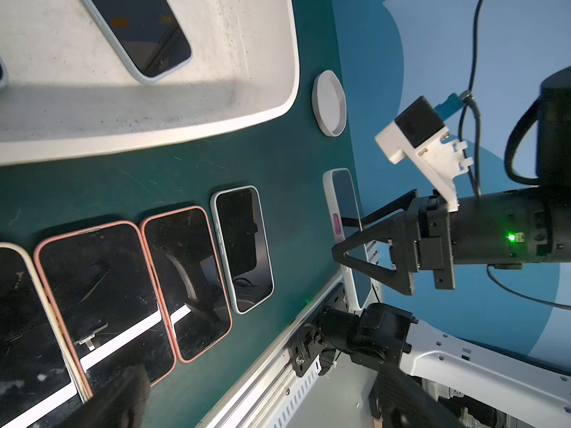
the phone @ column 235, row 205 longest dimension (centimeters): 15.2
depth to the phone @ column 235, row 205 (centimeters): 30.4
